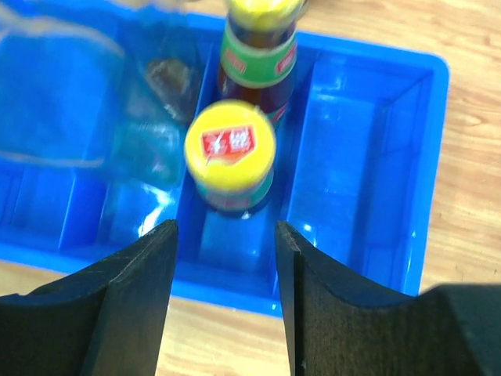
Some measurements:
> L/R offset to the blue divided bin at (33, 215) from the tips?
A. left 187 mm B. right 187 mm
A. left 187 mm
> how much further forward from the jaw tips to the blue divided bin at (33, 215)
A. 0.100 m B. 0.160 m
A. 0.100 m
